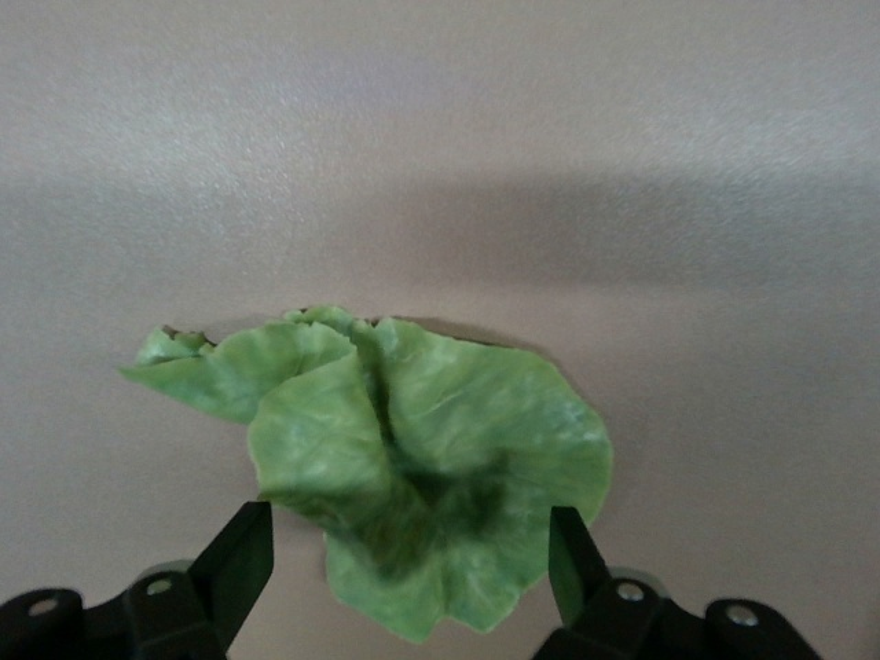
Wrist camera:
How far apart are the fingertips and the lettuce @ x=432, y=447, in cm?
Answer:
3.3 centimetres
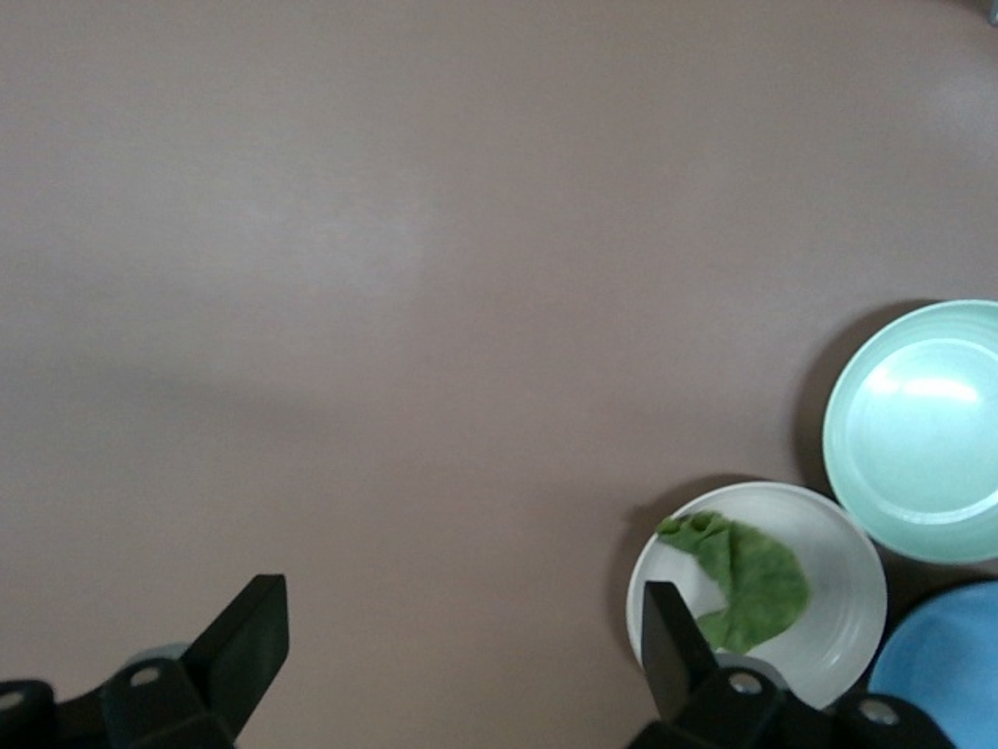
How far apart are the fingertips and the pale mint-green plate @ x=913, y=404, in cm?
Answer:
43.8 centimetres
